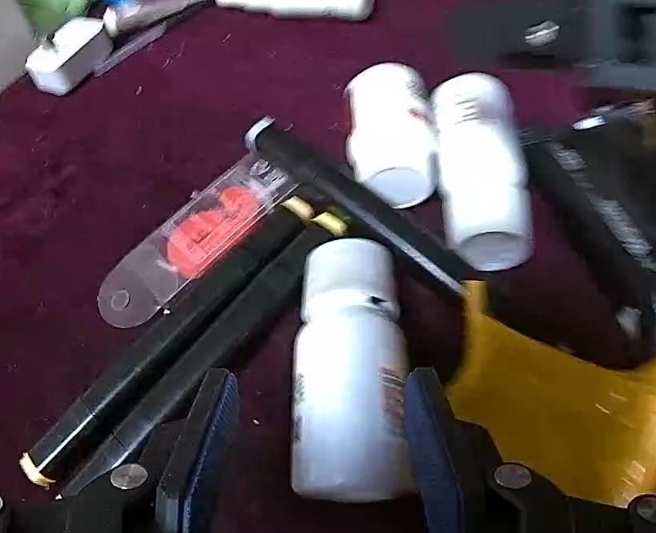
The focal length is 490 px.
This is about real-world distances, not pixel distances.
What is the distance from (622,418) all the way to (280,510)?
0.107 m

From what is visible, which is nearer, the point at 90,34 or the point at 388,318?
the point at 388,318

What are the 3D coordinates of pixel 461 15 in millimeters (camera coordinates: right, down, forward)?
(36, -67, 117)

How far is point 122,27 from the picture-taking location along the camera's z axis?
0.272 m

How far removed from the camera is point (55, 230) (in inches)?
7.98

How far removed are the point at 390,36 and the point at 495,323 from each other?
0.611 feet

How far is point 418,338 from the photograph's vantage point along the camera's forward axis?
16.4cm

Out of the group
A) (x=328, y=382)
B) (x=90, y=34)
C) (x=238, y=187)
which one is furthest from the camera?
(x=90, y=34)

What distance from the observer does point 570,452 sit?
120 mm

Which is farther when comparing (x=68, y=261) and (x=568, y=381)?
(x=68, y=261)

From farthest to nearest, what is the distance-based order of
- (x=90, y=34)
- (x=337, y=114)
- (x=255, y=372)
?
(x=90, y=34) → (x=337, y=114) → (x=255, y=372)

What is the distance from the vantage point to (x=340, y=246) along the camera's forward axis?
156 mm

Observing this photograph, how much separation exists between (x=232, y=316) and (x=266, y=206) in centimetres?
4.6

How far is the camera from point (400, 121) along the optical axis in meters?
0.177

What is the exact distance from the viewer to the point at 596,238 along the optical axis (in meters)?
0.154

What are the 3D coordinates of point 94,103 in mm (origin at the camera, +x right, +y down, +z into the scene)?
(-134, -94, 249)

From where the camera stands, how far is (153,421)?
0.143 metres

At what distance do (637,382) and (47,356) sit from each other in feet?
0.691

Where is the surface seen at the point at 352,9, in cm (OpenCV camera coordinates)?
(1.4, -14.6, 25.1)

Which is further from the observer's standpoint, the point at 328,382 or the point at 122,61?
the point at 122,61

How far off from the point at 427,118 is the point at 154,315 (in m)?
0.125

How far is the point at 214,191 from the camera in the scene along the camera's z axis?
0.612 ft

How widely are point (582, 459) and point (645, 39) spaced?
110 mm
